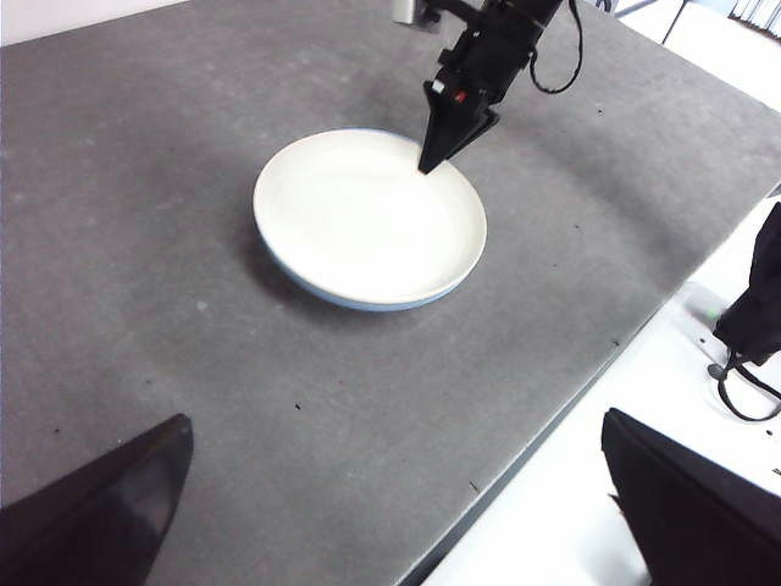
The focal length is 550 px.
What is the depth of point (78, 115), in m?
0.642
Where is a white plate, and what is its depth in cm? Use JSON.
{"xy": [378, 235], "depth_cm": 53.0}
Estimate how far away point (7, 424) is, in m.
0.421
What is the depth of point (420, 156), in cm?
57.1
